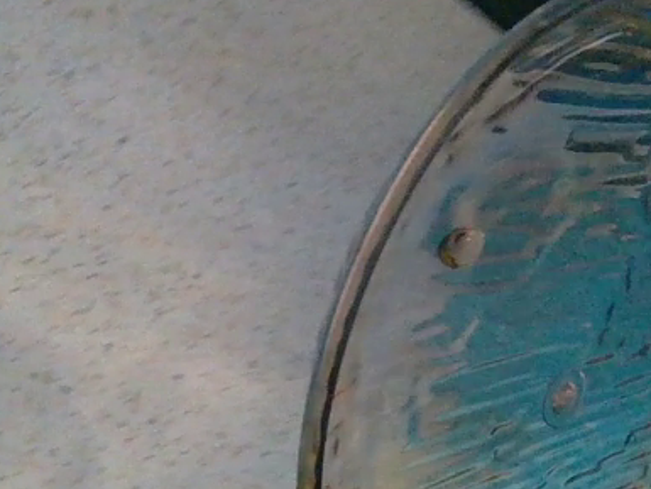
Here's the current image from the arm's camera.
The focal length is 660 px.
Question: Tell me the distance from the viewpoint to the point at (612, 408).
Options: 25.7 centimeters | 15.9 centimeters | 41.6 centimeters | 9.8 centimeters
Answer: 15.9 centimeters

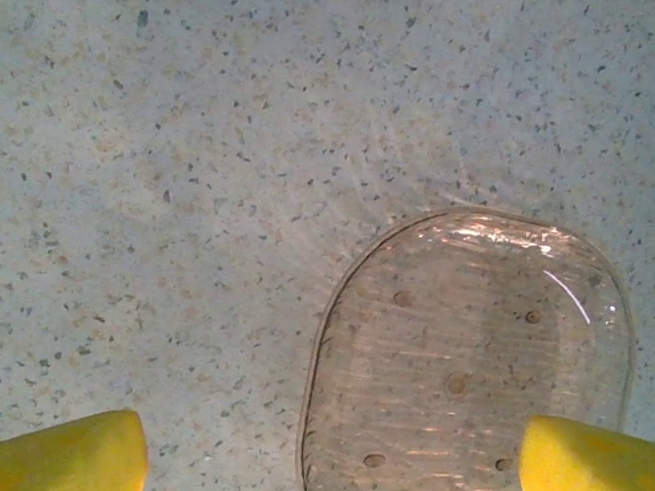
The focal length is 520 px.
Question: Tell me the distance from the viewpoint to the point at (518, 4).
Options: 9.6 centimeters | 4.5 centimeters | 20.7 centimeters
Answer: 20.7 centimeters

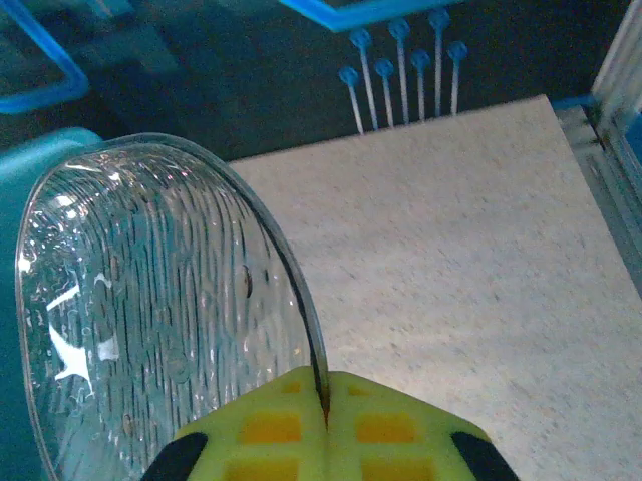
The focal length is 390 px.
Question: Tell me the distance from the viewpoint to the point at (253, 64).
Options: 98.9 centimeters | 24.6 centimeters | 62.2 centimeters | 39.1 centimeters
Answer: 39.1 centimeters

